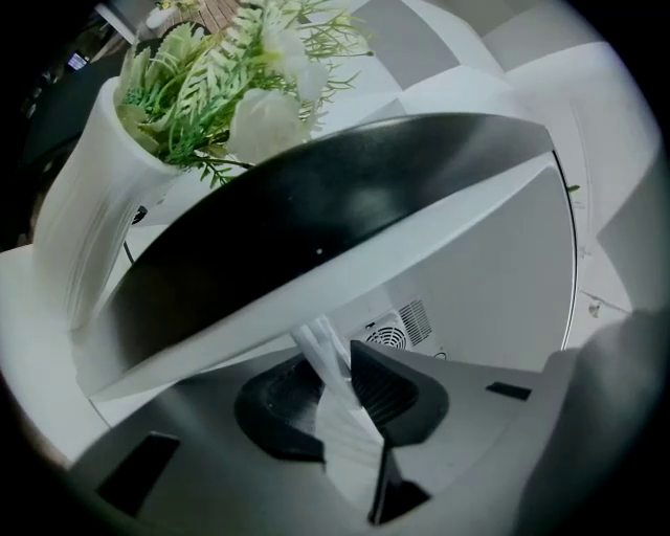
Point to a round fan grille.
(386, 335)
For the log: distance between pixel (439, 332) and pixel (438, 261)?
6.0 inches
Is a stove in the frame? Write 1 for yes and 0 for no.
0
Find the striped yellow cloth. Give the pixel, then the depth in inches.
not in view
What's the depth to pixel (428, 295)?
9.9 inches
